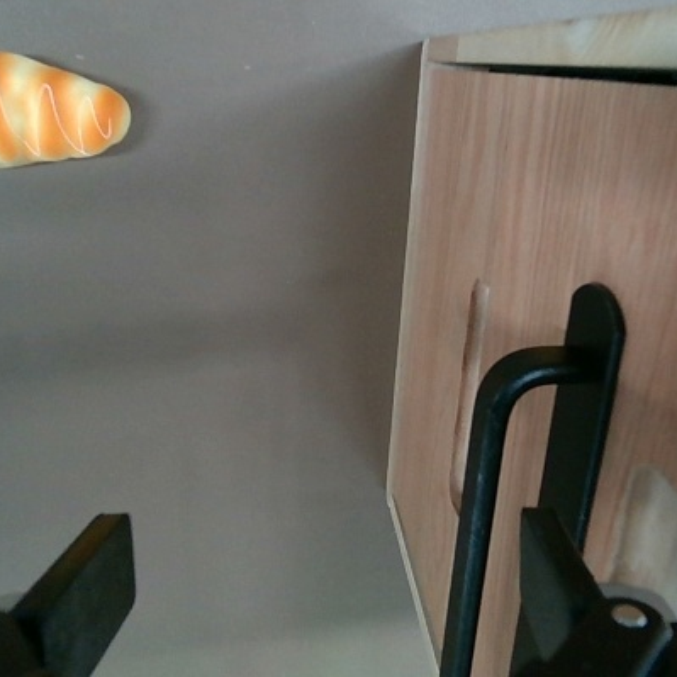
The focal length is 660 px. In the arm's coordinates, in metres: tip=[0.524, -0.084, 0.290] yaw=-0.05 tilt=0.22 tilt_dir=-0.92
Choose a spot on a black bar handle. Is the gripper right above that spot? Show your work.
Black bar handle: pixel (479, 516)
Where the gripper would land: (285, 216)
Gap right in the picture ≈ 0.051 m
Gap up in the picture ≈ -0.037 m
Picture right, in the arm's axes = (cos(yaw), sin(yaw)) = (cos(-0.05), sin(-0.05)) = (0.999, -0.050)
Picture up, in the arm's axes = (-sin(yaw), cos(yaw)) = (0.050, 0.999)
Move = gap right × picture right + gap up × picture up = 0.051 × (0.999, -0.050) + (-0.037) × (0.050, 0.999) = (0.049, -0.040) m
Target = tip + move = (0.524, -0.084) + (0.049, -0.040) = (0.573, -0.124) m
Length of the move = √(0.049² + (-0.040)²) = 0.063 m
Lined up (within 0.02 m)? 0.063 ≥ 0.02, so no
